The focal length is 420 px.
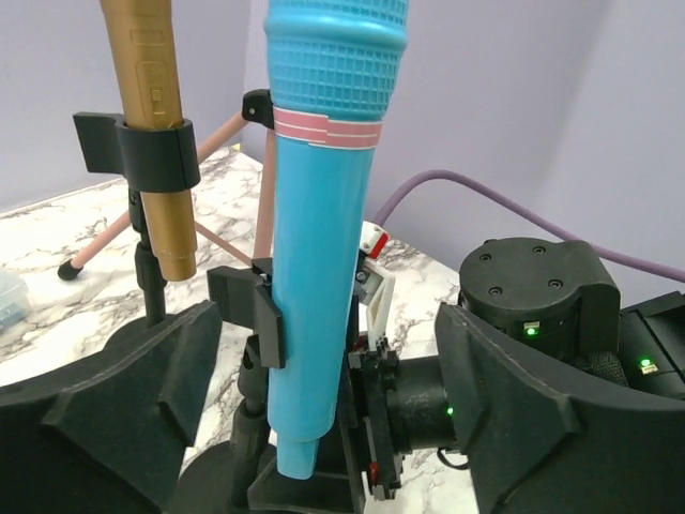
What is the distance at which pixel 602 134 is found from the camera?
1.687 ft

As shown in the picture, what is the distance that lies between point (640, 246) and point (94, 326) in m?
0.671

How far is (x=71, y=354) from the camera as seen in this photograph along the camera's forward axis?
414 mm

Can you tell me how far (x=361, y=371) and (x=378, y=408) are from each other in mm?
22

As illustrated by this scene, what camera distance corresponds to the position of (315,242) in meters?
0.152

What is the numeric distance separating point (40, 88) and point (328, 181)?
1.887ft

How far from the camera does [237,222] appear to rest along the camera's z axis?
2.127 feet

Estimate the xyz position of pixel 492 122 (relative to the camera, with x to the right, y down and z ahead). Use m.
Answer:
(0.202, -0.192, 0.575)

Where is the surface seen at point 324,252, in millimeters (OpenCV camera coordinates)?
(-8, -4, 154)

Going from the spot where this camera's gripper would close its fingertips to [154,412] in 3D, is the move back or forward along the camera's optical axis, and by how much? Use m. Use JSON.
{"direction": "back", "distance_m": 0.049}

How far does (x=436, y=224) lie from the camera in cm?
68.9

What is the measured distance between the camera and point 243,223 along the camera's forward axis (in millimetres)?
649

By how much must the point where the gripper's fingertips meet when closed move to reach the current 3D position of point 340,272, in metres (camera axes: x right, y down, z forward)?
(0.005, -0.015, 0.012)

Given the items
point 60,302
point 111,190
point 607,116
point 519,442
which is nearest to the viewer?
point 519,442

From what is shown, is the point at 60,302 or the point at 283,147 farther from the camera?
the point at 60,302

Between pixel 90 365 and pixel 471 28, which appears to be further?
pixel 471 28

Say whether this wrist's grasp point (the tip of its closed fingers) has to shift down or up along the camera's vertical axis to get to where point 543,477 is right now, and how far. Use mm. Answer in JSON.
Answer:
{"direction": "down", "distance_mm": 19}

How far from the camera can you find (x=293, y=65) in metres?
0.125

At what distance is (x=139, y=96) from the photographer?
0.791ft

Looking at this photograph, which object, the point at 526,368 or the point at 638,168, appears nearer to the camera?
the point at 526,368

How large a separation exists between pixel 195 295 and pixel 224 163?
13.95 inches

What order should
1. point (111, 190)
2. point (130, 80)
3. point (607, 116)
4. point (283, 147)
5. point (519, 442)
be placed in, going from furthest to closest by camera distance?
point (111, 190) > point (607, 116) > point (130, 80) > point (283, 147) > point (519, 442)

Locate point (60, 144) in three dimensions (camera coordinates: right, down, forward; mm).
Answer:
(-397, -164, 577)

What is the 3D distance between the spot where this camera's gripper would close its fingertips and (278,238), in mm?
34

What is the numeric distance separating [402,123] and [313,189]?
54.6 cm

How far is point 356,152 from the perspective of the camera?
0.140 meters

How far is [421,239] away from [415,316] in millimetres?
187
